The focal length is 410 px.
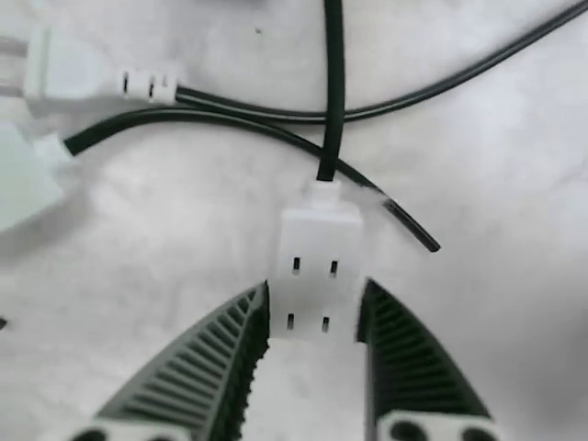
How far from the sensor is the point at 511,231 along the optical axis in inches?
5.87

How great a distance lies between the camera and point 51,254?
0.15 m

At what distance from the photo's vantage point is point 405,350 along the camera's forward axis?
9.9 centimetres

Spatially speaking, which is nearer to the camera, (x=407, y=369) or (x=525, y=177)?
(x=407, y=369)

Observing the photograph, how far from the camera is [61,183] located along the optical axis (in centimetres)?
12.3

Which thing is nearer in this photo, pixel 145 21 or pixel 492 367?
pixel 145 21

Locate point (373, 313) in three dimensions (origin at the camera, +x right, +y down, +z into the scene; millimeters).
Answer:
(22, 25, 114)

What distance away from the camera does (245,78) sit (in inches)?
4.97

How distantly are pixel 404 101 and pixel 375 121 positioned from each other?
0.01m

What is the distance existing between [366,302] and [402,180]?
45 millimetres

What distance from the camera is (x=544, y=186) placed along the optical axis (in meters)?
0.14

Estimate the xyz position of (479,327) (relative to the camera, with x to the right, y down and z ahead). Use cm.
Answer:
(7.4, 4.3, 16.7)

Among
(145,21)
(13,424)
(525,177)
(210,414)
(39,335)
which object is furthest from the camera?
(13,424)

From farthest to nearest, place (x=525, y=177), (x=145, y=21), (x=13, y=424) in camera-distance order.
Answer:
(x=13, y=424) → (x=525, y=177) → (x=145, y=21)

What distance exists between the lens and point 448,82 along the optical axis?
125 mm

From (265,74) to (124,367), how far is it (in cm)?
13.5

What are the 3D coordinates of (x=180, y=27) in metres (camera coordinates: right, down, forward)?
(-0.033, -0.056, 0.120)

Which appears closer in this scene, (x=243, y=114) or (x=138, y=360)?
(x=243, y=114)

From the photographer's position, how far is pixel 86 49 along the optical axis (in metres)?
0.12

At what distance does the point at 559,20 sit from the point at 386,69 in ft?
0.17

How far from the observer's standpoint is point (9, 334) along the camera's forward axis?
0.17m

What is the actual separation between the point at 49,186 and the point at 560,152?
0.16 meters

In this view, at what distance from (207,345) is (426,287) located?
0.09 metres
